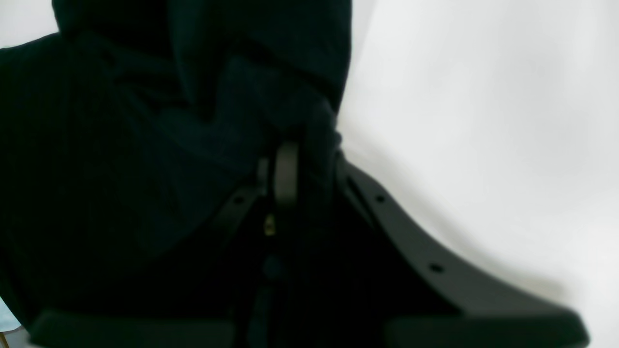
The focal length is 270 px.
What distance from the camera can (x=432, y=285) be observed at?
51 millimetres

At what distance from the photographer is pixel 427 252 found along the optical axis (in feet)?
0.201
